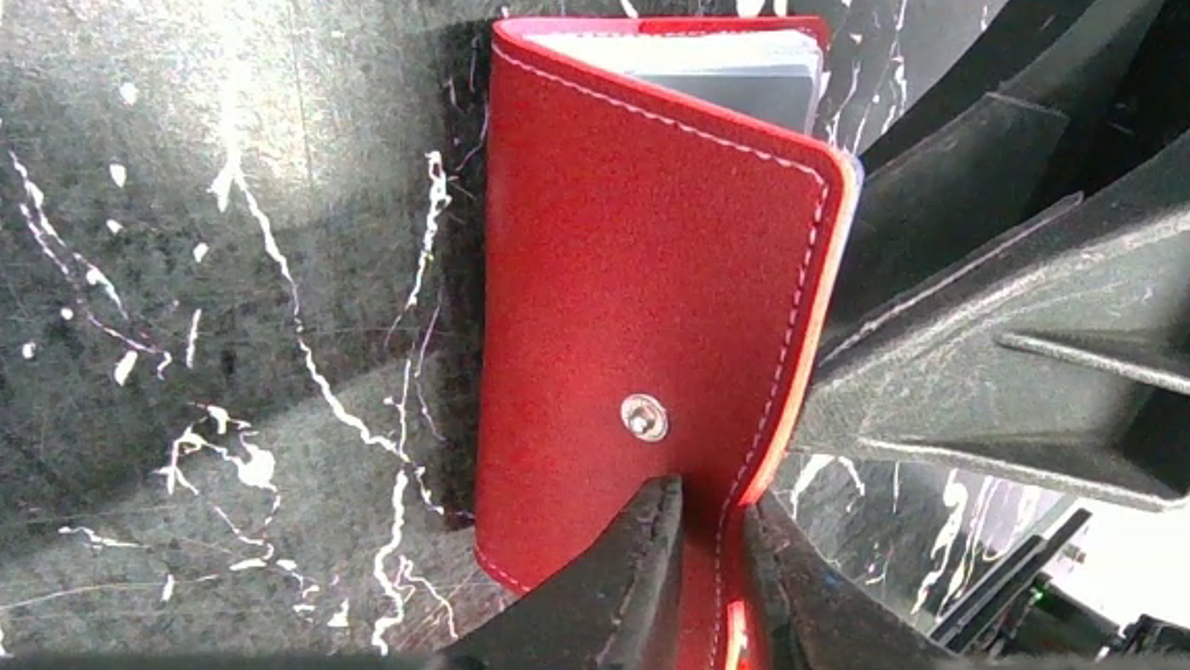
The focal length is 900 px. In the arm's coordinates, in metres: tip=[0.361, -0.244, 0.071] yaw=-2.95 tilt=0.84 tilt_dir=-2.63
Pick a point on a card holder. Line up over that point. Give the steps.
Card holder: at (668, 206)
Where the gripper would land: (707, 499)
Gap right in the image ≈ 0.002 m
Gap up in the image ≈ 0.049 m
Image right, in the arm's axes = (cos(yaw), sin(yaw)) = (cos(-2.95), sin(-2.95)) = (-0.982, -0.190)
Image up, in the arm's axes = (-sin(yaw), cos(yaw)) = (0.190, -0.982)
Move = gap right × image right + gap up × image up = 0.002 × (-0.982, -0.190) + 0.049 × (0.190, -0.982) = (0.007, -0.048) m
New position = tip + move = (0.361, -0.244) + (0.007, -0.048) = (0.368, -0.292) m
Distance to move = √(0.007² + (-0.048)²) = 0.049 m
Lined up before moving (within 0.02 m)? 0.049 ≥ 0.02, so no
